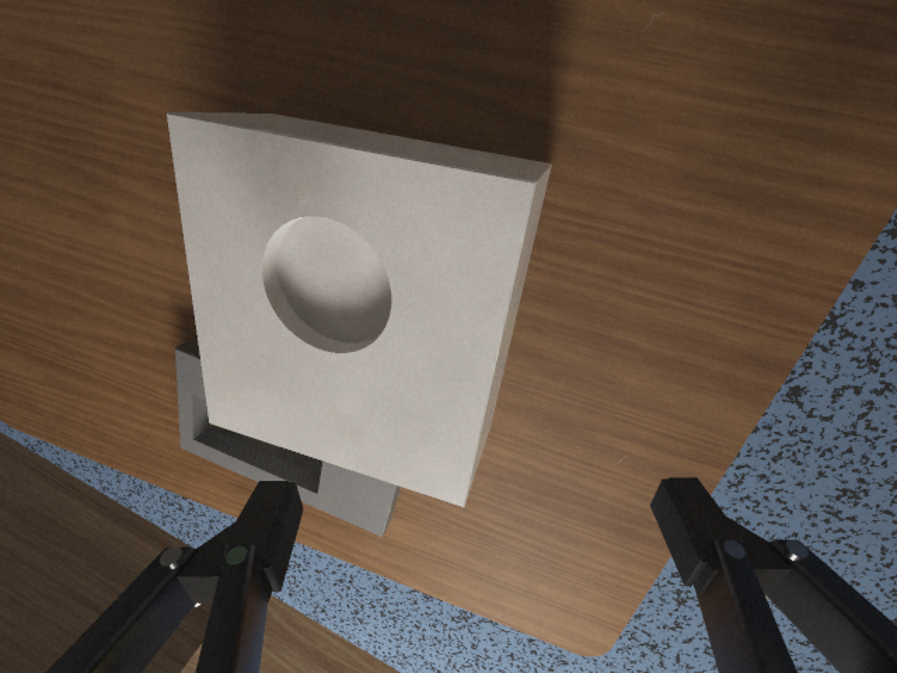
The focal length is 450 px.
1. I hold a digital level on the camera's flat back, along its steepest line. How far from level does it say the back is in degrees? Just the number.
30
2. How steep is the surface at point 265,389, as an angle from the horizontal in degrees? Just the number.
0
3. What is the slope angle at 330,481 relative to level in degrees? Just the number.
0
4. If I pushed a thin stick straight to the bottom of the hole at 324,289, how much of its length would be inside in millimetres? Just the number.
8
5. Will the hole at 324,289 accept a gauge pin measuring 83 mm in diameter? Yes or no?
no
